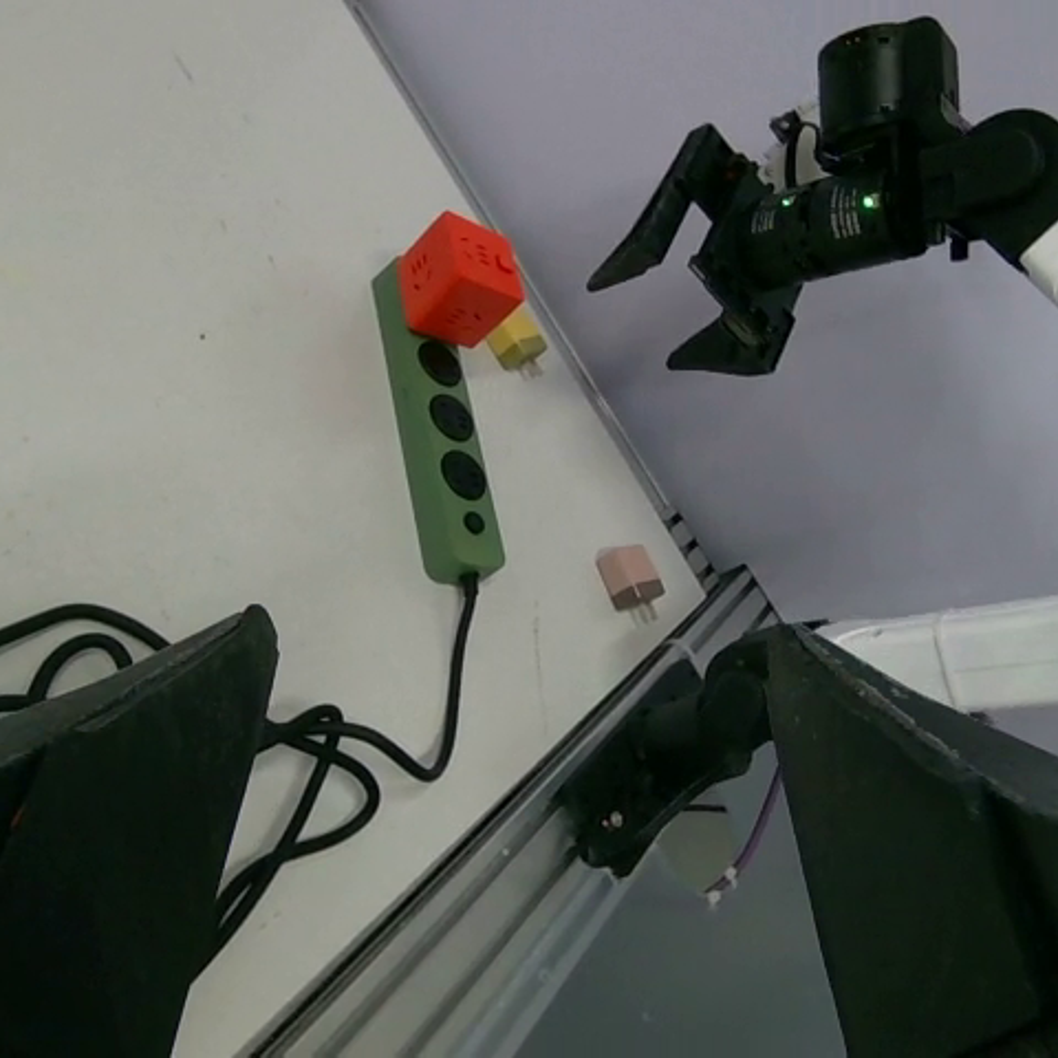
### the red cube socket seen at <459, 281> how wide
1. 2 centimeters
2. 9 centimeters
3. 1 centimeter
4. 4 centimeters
2

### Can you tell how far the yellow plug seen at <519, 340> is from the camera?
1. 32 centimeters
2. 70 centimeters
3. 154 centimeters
2

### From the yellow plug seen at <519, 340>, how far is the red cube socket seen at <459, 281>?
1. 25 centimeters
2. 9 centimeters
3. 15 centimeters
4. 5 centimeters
3

